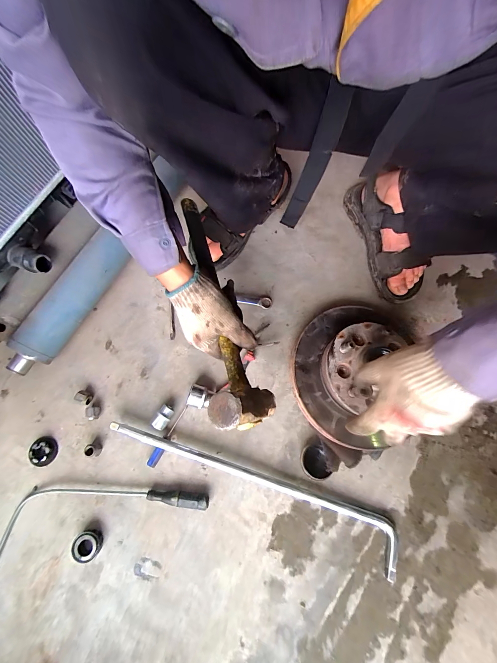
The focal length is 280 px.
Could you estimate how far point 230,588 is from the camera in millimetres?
428

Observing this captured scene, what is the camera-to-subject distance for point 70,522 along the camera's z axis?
0.448 meters

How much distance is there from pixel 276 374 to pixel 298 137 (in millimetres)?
370

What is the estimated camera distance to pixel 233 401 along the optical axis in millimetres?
307

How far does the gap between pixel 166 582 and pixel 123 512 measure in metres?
0.125

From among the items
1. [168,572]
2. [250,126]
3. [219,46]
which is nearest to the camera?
[219,46]

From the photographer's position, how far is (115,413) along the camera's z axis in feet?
1.631

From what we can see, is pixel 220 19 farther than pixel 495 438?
No

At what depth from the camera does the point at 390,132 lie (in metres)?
0.316

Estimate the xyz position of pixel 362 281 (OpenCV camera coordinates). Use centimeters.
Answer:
(23.7, -10.4, 58.3)

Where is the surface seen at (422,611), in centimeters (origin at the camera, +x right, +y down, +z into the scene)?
(26.5, 42.7, 42.2)

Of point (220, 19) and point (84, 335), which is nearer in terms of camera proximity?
point (220, 19)

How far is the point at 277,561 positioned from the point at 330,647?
0.130 meters

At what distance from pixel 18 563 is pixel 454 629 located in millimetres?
678

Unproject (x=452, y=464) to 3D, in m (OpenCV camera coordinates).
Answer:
(0.355, 0.233, 0.488)

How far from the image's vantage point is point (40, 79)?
0.242 m

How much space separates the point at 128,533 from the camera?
1.457 feet

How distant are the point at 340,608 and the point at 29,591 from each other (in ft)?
1.582

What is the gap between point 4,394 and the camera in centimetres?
50.3

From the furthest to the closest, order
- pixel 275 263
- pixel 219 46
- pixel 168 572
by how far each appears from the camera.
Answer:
pixel 275 263 > pixel 168 572 > pixel 219 46

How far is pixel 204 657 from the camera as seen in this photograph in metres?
0.400

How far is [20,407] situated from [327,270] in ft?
2.120

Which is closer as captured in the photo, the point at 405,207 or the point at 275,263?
the point at 405,207
